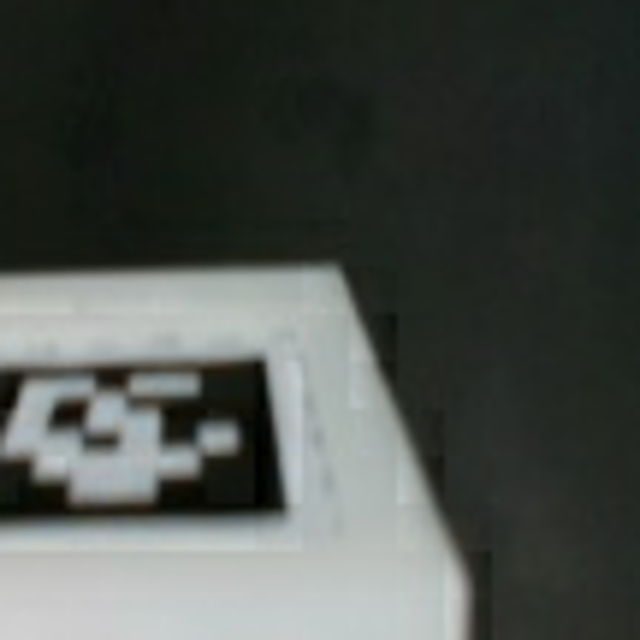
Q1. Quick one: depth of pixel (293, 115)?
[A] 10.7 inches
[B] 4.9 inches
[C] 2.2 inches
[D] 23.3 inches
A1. B

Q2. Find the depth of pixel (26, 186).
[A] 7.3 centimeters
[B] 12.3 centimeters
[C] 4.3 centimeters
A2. B

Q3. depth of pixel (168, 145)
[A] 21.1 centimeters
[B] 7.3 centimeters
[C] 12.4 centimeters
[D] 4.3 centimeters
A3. C

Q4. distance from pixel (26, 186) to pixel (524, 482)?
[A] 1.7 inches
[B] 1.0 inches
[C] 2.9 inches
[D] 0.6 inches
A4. C

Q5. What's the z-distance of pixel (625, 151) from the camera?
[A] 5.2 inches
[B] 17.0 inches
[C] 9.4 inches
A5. A

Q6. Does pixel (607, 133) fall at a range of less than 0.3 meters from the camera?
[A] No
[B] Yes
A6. B

